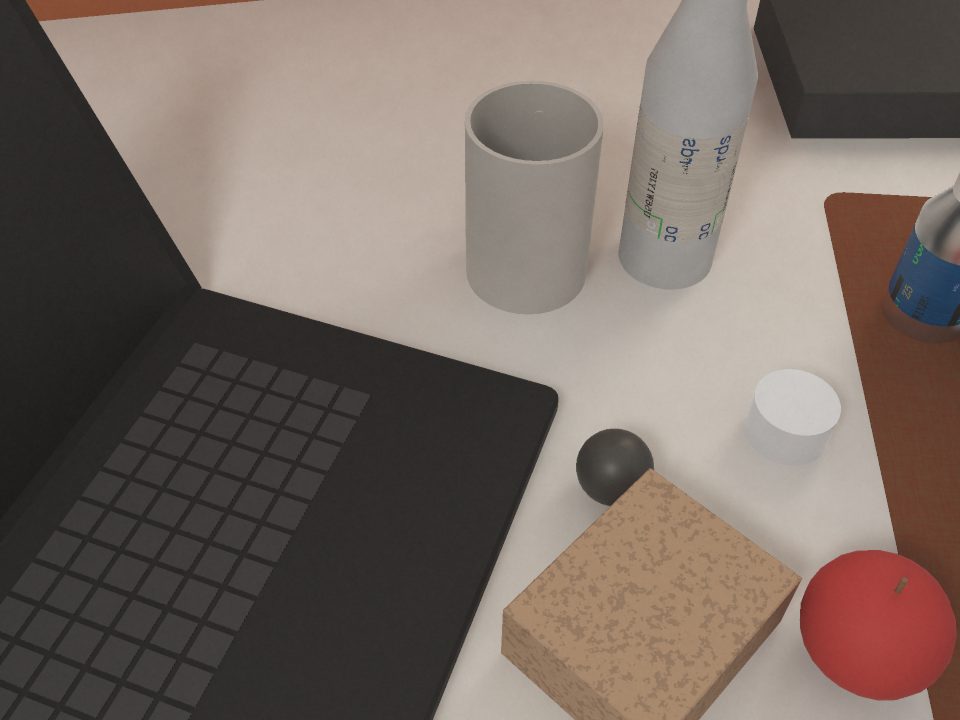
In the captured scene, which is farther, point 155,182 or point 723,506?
point 155,182

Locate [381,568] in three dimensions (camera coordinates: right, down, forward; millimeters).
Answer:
(-48, 101, 488)

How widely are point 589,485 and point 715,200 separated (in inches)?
7.47

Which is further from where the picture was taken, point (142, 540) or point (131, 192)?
point (131, 192)

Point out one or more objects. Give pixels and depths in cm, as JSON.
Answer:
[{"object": "laptop", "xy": [218, 463], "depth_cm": 52.8}, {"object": "ball", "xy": [612, 464], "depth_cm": 49.8}]

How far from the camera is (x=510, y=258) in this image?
0.582m

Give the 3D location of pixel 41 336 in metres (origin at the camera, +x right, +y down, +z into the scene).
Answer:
(-0.222, -0.012, 0.511)

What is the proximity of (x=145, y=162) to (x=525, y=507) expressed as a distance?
0.384m

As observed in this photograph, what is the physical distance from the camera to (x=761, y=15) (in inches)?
31.55

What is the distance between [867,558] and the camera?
443 millimetres

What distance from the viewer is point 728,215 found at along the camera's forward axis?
0.675 metres

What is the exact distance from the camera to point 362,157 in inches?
28.11

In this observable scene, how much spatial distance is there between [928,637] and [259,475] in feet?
1.058

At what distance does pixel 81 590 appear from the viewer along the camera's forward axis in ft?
1.571

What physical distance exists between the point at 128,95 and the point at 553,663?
0.553 meters

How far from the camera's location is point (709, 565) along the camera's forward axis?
1.485ft

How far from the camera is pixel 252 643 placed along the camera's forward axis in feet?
1.518

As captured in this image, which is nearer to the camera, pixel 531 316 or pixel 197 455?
pixel 197 455
